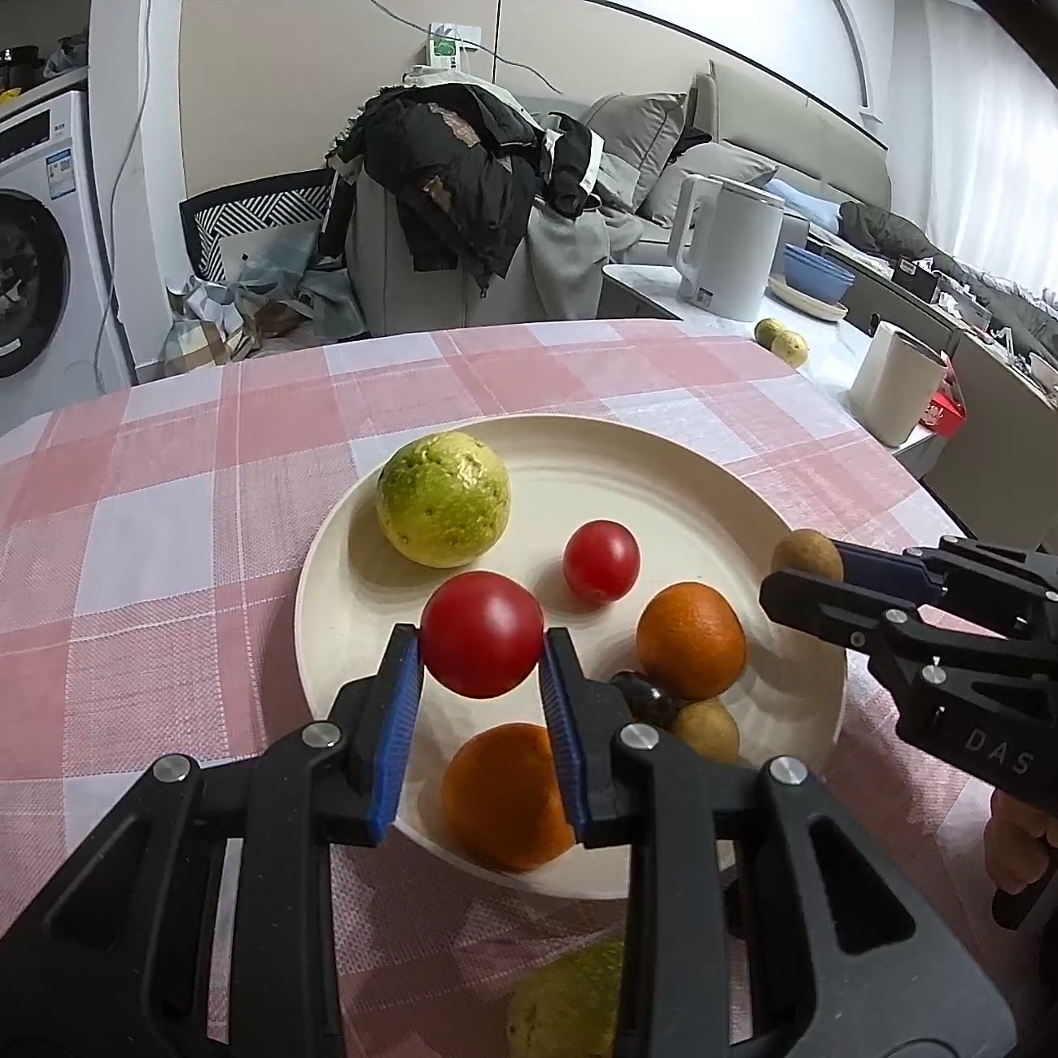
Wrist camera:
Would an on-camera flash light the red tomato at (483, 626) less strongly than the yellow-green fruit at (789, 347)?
no

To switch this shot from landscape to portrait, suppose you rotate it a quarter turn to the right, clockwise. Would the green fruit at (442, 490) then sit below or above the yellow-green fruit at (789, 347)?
above

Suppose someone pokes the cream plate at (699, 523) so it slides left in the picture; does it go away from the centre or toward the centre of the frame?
toward the centre

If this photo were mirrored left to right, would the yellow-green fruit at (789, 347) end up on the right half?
no

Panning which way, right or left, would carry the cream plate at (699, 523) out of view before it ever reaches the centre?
left

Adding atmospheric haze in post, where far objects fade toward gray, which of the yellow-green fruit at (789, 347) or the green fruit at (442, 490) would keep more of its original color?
the green fruit

